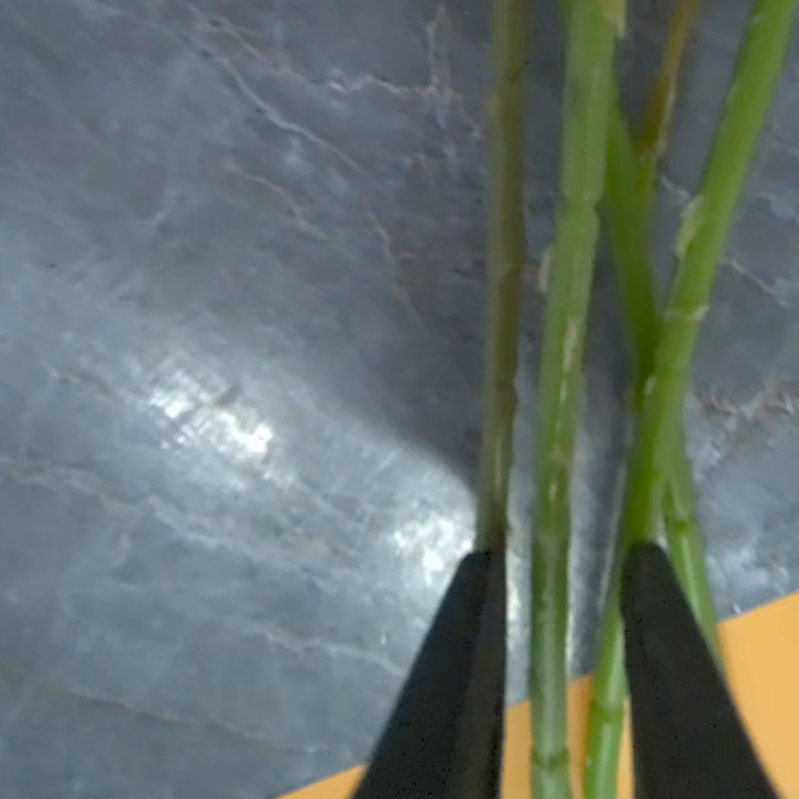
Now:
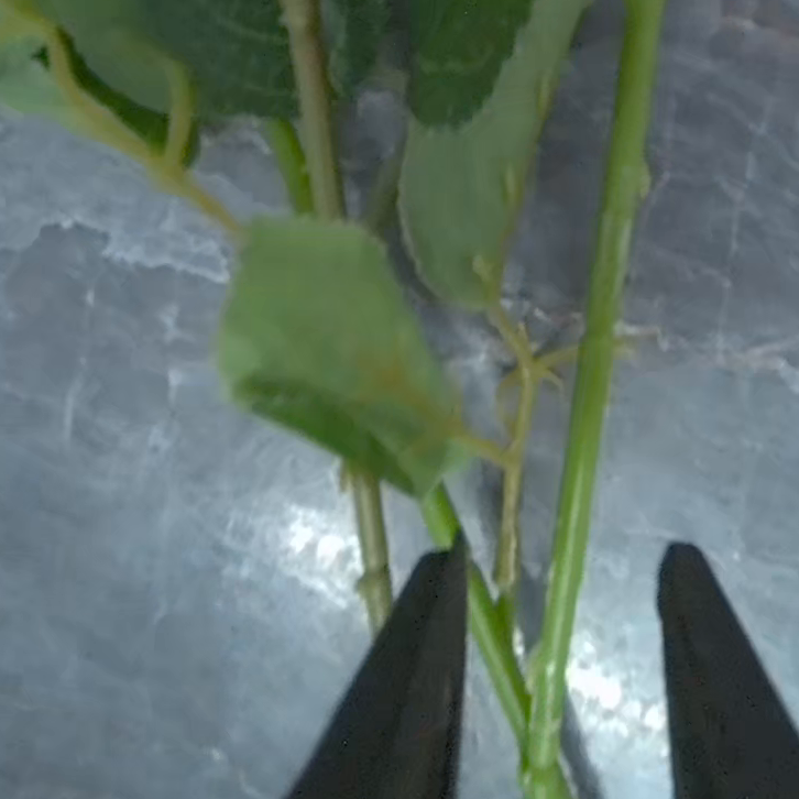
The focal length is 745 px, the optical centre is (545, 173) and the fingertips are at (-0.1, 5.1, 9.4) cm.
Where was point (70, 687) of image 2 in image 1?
[21, 309]
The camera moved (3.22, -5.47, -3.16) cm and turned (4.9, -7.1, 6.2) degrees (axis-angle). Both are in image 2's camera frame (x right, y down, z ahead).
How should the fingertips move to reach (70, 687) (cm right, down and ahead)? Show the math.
In image 1: (21, 309)
Lens distortion: small, but non-square pixels can throw off triangulation
Depth by eye ≈ 13.3 cm
Right of the camera ≈ -8.5 cm
Down from the camera ≈ 8.6 cm
From the fingertips = (right, down, depth) − fingertips = (-8.5, 8.6, 13.3) − (-0.1, 5.1, 9.4) = (-8.4, 3.5, 3.9) cm
Between the fingers? no
